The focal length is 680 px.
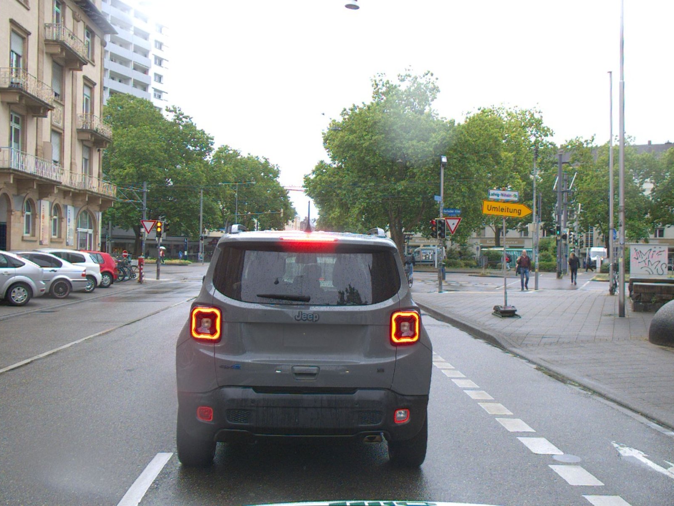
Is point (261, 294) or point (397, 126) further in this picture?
point (397, 126)

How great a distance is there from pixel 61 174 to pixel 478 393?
3290cm

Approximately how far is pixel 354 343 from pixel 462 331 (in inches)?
414

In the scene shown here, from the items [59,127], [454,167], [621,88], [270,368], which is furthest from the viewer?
[454,167]

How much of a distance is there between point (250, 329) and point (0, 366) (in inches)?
258

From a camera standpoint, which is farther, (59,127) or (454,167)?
(454,167)

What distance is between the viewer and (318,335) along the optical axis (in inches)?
173

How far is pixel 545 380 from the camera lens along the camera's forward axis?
863 centimetres

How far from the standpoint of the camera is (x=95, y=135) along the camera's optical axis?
41970 mm

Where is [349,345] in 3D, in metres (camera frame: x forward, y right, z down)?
(4.33, 0.08, 0.56)

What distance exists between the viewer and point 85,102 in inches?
1697

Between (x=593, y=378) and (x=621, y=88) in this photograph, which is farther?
(x=621, y=88)

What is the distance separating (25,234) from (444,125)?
46.3 m

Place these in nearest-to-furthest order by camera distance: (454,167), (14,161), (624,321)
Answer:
(624,321)
(14,161)
(454,167)

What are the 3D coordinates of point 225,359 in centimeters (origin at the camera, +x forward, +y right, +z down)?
(434, -71, 64)

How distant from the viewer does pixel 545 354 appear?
10.9 meters

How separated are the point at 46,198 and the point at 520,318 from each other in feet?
91.3

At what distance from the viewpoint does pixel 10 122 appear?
1262 inches

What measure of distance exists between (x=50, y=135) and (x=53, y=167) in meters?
2.14

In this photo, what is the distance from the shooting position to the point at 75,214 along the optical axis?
134 ft

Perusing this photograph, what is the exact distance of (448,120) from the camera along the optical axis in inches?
2768

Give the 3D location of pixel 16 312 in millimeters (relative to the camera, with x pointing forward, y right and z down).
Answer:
(17859, -8348, 1470)

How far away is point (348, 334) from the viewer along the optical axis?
172 inches
